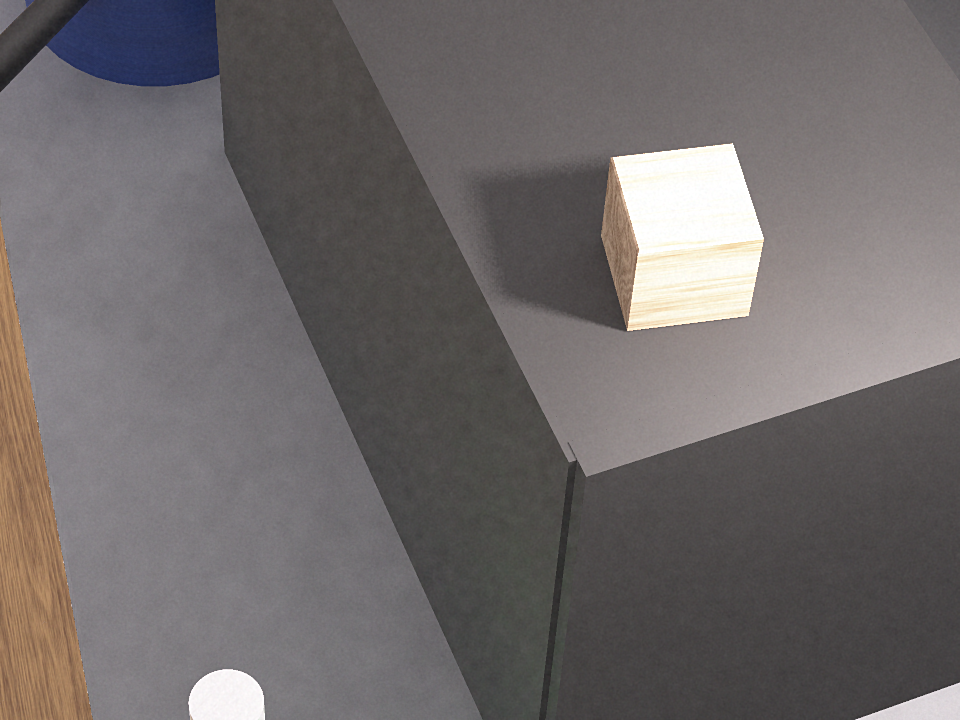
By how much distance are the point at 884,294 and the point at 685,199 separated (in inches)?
4.01

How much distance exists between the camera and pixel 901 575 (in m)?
1.169

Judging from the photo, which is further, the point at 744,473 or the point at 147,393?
the point at 147,393

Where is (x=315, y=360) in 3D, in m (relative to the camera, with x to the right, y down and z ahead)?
(-0.091, 0.000, 1.402)

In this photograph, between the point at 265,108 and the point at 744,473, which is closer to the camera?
the point at 744,473

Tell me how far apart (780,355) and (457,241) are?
0.470ft

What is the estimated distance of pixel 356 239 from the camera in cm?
123.2

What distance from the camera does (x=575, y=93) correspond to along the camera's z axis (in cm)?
111.3

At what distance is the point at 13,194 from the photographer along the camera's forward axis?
4.808 feet

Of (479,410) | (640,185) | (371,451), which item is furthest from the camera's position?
(371,451)

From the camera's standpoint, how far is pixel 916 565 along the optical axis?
1167mm

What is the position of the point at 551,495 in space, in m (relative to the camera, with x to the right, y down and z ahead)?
(0.029, 0.055, 1.032)

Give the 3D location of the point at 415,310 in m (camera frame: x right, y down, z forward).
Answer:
(-0.030, -0.023, 1.160)

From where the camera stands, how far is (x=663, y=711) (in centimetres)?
118.3

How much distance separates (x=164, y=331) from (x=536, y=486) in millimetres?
418

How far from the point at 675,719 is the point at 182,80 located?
54.1 cm

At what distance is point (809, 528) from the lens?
1.097 m

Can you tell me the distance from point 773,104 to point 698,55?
43 mm

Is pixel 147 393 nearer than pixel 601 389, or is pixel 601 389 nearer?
pixel 601 389

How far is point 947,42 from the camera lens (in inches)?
52.66

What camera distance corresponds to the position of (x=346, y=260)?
126.6 cm

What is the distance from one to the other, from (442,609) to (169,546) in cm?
15.2

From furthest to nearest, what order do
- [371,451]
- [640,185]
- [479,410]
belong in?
1. [371,451]
2. [479,410]
3. [640,185]
